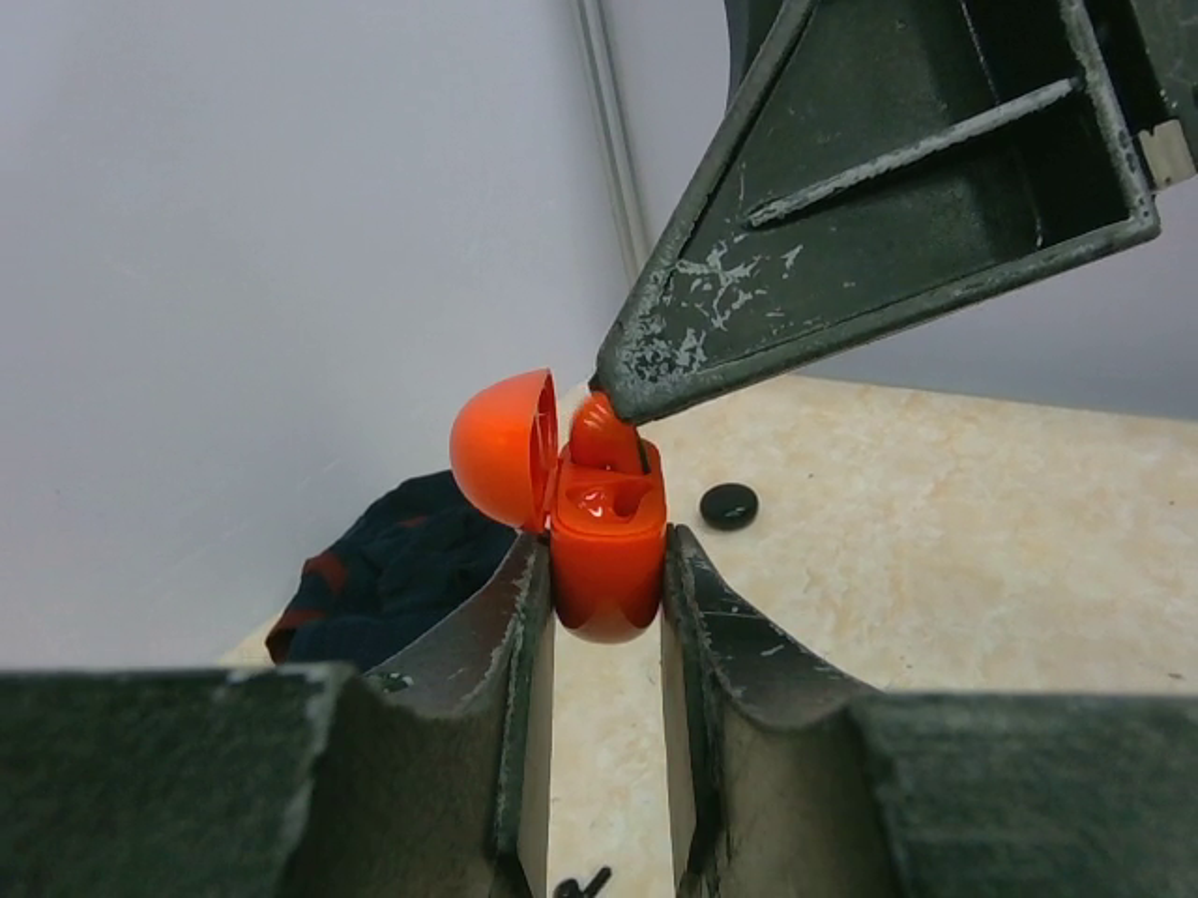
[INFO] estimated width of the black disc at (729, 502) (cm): 4.6
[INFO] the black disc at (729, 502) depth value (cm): 60.9
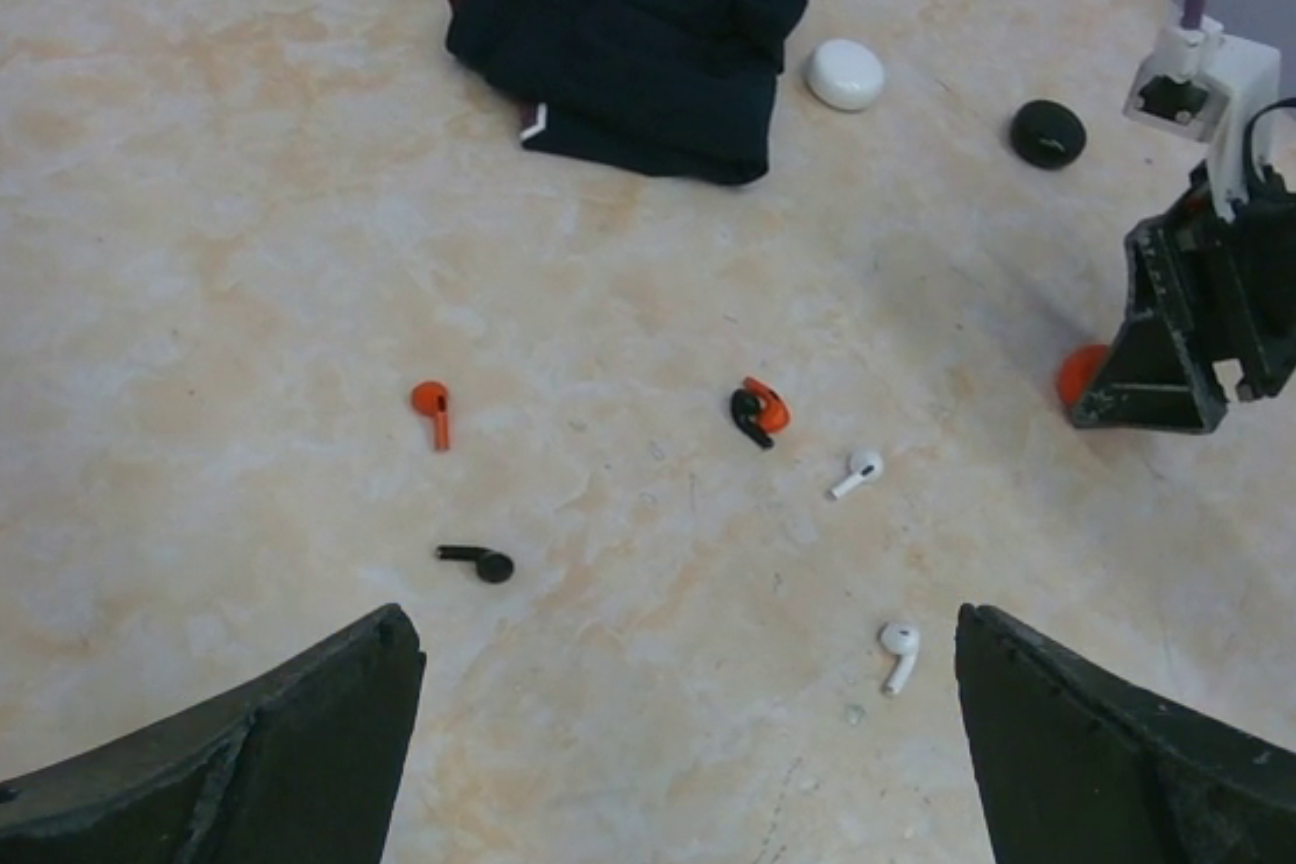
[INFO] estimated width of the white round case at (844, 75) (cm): 4.7
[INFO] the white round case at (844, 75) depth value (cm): 54.8
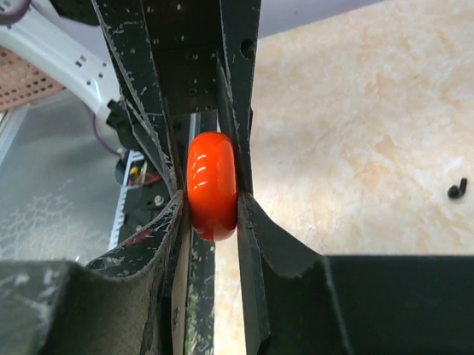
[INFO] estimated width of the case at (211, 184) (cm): 2.0
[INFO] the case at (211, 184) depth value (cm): 13.0
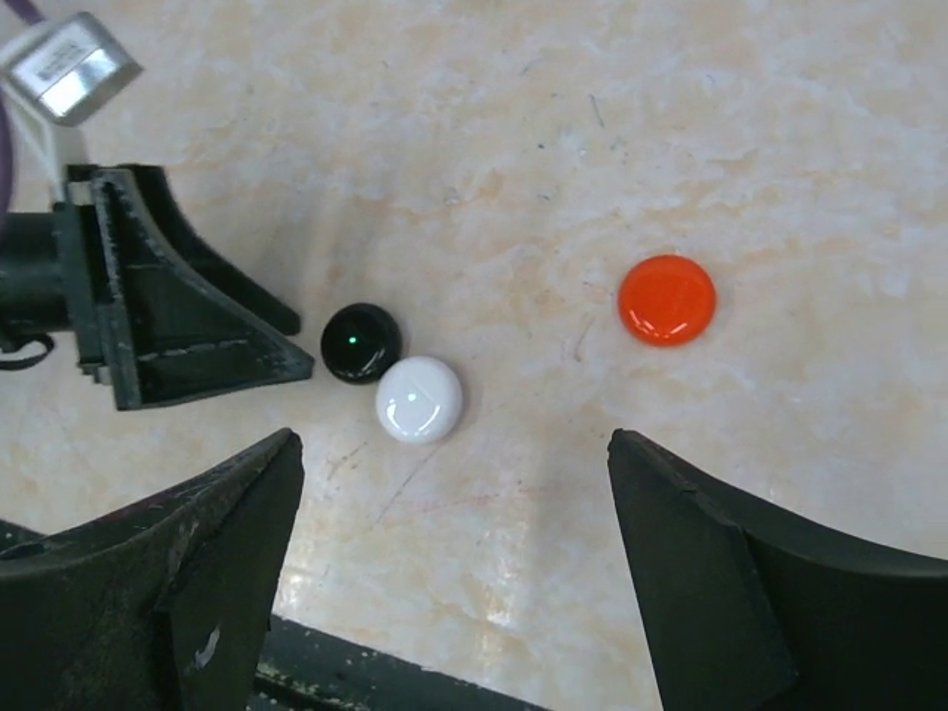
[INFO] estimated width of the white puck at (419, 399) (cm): 4.9
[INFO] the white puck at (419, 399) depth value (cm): 31.6
